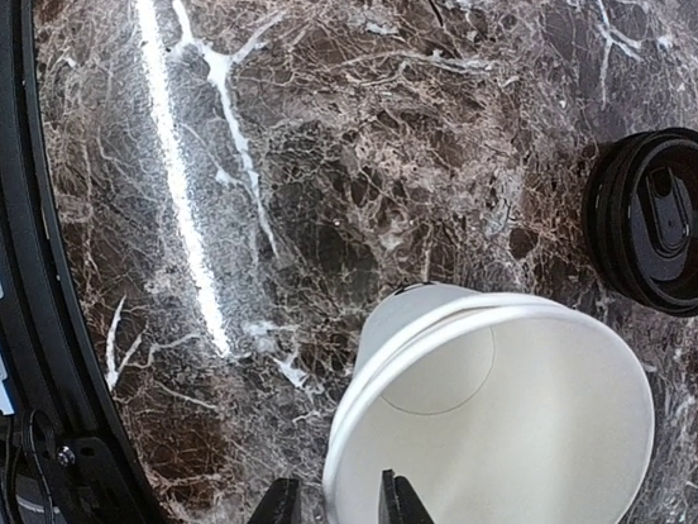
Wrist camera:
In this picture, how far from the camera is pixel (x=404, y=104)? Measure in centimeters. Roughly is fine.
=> Estimated at 20cm.
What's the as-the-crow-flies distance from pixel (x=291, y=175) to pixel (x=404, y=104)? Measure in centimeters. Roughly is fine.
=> Around 7cm.
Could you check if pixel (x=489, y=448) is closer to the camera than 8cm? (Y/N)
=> N
